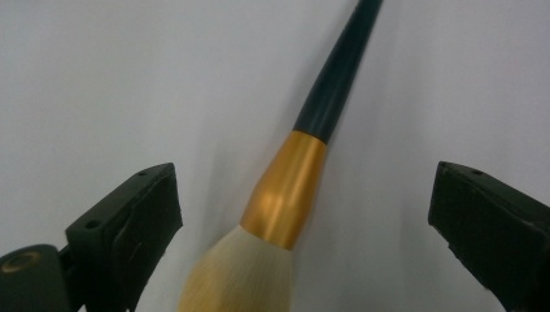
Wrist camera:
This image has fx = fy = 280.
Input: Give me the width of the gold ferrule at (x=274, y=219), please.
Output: To grasp the gold ferrule at (x=274, y=219), the gripper must open about 0.9 in.
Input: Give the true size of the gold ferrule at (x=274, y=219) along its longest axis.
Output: The longest side of the gold ferrule at (x=274, y=219) is approximately 1.8 in.
